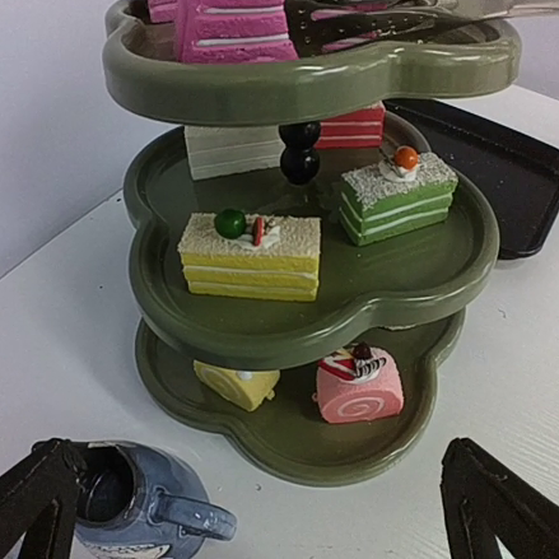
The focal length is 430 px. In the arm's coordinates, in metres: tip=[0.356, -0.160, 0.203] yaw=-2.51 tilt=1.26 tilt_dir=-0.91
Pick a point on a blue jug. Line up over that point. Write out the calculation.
Blue jug: pixel (129, 502)
Spot straight below the gripper: (297, 556)
Error right in the image ~ -0.084 m
Error up in the image ~ 0.018 m
Image right, in the arm's axes = (cos(yaw), sin(yaw)) = (cos(-2.51), sin(-2.51)) = (-0.807, -0.590)
Image up, in the arm's axes = (-sin(yaw), cos(yaw)) = (0.590, -0.807)
Move = error right * image right + error up * image up = -0.084 * (-0.807, -0.590) + 0.018 * (0.590, -0.807) = (0.078, 0.035) m
Goal = tip + move = (0.356, -0.160) + (0.078, 0.035) = (0.434, -0.125) m
Length of the move = sqrt(0.078**2 + 0.035**2) = 0.085 m
Lined up before the move (within 0.02 m)? 0.085 >= 0.02, so no
